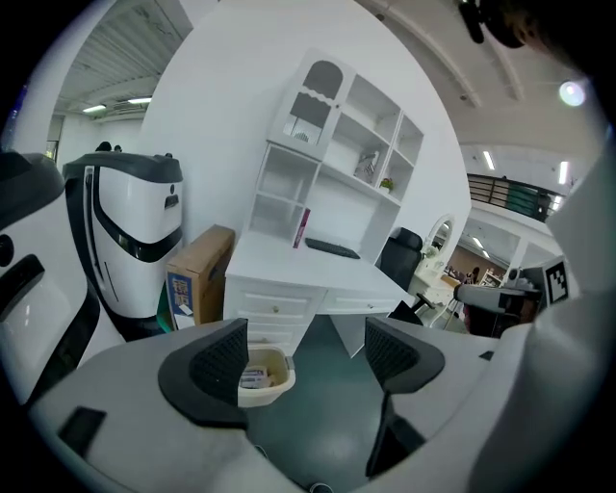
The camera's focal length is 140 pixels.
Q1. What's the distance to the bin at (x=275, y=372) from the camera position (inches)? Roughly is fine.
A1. Approximately 25 in

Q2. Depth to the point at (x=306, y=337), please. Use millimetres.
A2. Approximately 1174 mm

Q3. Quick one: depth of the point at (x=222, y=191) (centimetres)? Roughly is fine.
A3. Approximately 93 cm

